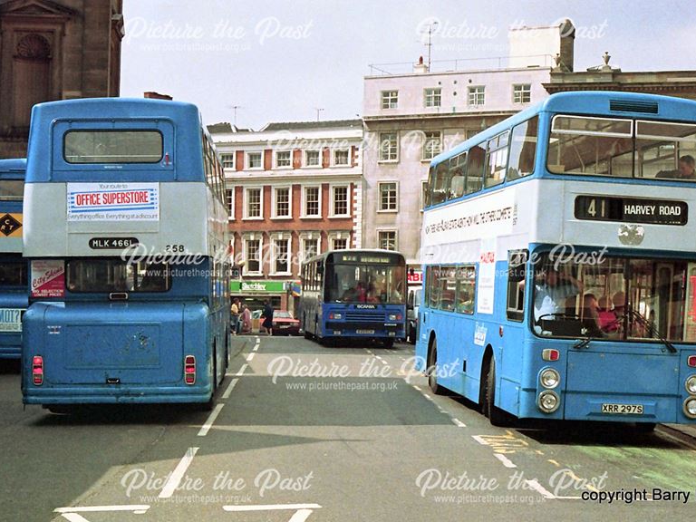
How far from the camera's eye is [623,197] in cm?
1219

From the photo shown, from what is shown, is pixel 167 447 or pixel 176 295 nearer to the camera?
pixel 167 447

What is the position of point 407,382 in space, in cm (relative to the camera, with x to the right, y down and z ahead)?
(121, 248, 2034)

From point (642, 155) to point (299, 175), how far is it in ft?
184

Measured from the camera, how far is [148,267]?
46.0 ft

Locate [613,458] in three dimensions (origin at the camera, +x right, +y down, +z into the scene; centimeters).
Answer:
(301, 224, 1131)

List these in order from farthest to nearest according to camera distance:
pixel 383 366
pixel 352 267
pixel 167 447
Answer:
pixel 352 267
pixel 383 366
pixel 167 447

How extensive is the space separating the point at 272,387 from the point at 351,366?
5.89 m

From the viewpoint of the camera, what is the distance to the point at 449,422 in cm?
1407

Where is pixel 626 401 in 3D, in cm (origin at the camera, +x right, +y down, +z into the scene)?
(337, 169, 1203)

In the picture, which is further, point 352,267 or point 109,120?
point 352,267

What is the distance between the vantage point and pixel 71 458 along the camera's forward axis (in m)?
10.7

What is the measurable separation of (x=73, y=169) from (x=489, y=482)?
24.2 ft

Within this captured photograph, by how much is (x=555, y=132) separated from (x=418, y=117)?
51.9 meters

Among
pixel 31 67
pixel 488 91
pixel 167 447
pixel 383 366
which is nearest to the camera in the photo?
pixel 167 447

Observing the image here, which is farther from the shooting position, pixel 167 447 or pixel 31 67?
pixel 31 67

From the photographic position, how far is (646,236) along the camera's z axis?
12.1 meters

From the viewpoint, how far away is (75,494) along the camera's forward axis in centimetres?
864

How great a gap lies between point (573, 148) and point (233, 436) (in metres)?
5.49

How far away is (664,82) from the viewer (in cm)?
5129

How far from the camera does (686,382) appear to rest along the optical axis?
12.0 m

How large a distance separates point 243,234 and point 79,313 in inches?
2208

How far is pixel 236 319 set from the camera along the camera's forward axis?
141ft
